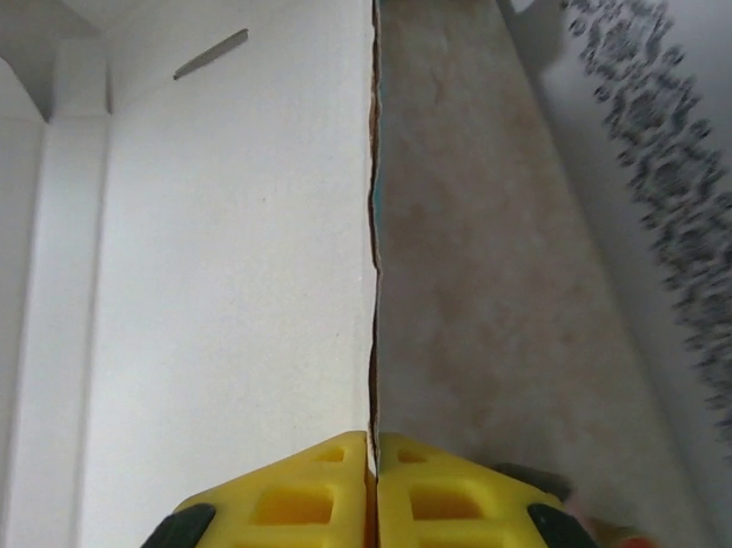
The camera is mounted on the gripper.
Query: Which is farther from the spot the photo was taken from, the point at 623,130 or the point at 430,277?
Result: point at 623,130
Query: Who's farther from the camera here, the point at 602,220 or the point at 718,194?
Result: point at 602,220
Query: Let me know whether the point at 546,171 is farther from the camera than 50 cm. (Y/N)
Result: N.
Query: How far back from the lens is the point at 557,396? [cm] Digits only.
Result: 36.3
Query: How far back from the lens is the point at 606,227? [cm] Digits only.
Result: 43.3
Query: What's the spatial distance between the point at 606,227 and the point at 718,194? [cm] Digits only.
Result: 9.1
